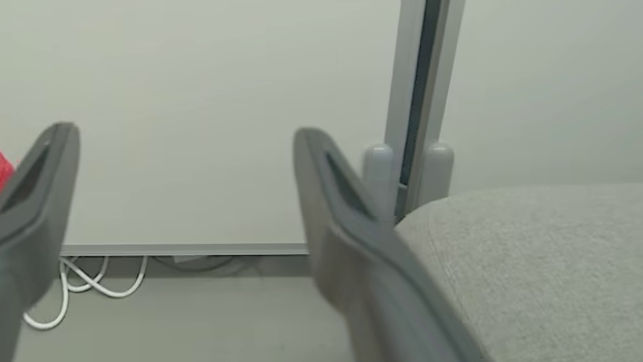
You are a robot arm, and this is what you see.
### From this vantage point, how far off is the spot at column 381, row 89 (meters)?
0.727

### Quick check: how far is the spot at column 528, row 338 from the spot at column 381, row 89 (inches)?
17.0

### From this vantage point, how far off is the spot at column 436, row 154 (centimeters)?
78.5

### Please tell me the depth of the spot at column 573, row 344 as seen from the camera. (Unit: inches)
13.4

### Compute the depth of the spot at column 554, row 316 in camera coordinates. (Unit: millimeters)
357

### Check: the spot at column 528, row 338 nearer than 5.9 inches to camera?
No.

